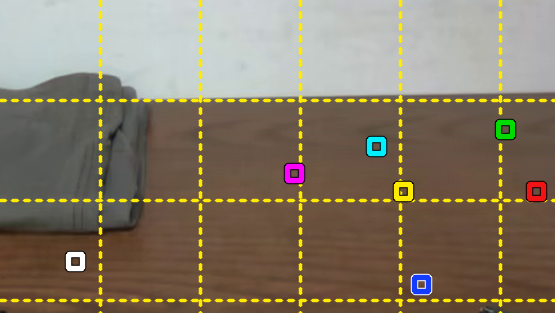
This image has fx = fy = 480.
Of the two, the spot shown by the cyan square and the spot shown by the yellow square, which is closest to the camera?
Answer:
the spot shown by the yellow square
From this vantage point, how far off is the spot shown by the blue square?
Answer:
34.3 cm
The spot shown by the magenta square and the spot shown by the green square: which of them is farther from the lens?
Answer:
the spot shown by the green square
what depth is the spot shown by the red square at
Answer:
45.0 cm
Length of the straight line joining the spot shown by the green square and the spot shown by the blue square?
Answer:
29.8 cm
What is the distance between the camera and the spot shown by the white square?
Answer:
34.7 cm
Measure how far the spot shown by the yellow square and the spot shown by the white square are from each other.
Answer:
28.9 cm
